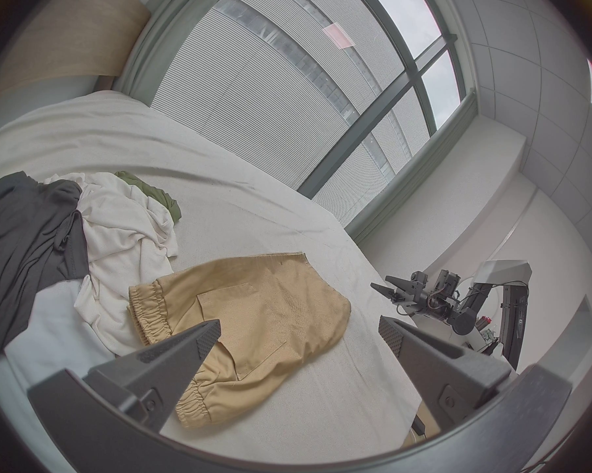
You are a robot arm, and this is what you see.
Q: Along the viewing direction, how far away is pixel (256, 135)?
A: About 1027 mm.
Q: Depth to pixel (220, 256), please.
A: Approximately 319 mm.
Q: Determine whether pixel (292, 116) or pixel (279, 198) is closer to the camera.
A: Pixel (279, 198), by the look of it.
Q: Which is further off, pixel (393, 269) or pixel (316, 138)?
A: Pixel (393, 269) is the farther one.
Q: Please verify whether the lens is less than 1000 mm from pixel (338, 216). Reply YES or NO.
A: NO
